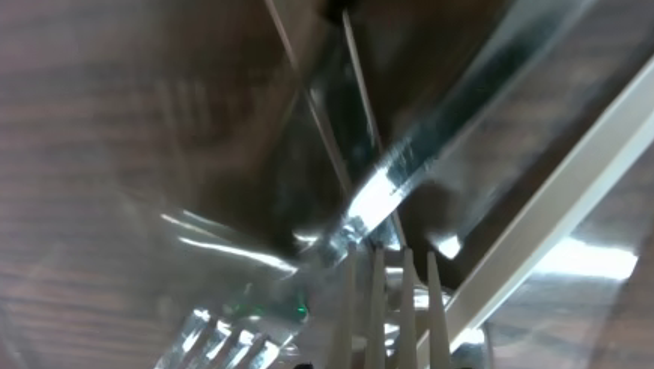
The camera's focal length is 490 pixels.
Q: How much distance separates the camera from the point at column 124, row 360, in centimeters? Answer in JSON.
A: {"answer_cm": 15.1}
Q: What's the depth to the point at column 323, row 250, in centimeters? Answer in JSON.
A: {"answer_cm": 11.0}
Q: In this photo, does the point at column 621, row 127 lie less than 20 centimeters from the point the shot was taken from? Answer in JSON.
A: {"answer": true}
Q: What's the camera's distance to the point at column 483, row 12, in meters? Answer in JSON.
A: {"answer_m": 0.078}
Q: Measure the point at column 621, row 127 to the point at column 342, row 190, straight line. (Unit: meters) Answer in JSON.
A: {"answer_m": 0.053}
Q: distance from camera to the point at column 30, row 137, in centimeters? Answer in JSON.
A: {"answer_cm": 11.1}
